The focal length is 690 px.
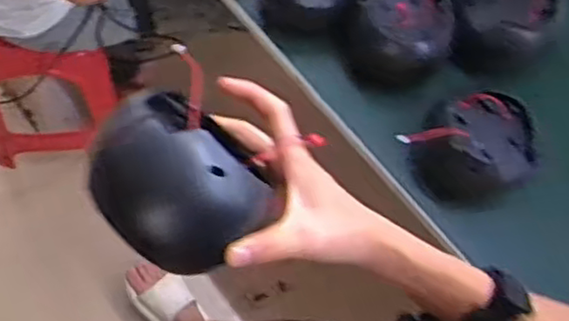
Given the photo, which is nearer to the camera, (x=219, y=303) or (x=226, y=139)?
(x=226, y=139)

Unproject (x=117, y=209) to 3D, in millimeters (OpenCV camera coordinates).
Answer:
(-109, 32, 441)

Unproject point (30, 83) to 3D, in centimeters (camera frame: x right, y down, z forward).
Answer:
(-59.4, -18.3, 156.8)

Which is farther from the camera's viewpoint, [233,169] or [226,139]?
[226,139]

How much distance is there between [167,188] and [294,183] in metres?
0.095

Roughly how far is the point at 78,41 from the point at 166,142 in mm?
819

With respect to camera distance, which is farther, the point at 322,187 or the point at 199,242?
the point at 322,187

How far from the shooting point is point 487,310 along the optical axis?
1.634ft

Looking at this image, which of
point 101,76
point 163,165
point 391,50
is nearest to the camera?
point 163,165

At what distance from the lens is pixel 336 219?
0.479 metres

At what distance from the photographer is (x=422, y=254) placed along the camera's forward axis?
1.640 ft

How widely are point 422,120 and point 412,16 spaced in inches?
5.04

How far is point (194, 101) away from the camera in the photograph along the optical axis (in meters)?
0.522

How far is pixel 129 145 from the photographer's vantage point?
0.430m

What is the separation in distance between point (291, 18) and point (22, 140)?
86.5 cm

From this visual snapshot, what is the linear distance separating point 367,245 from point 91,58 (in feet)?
2.977

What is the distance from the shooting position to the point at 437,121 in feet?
2.805

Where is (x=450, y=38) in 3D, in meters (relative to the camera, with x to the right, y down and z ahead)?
(0.194, -0.145, 0.873)

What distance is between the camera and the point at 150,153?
43.0 cm

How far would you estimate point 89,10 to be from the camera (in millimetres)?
1135

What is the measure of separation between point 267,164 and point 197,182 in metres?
0.091

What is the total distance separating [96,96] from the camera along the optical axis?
1323 mm

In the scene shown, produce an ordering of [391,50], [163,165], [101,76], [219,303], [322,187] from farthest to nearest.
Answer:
1. [219,303]
2. [101,76]
3. [391,50]
4. [322,187]
5. [163,165]
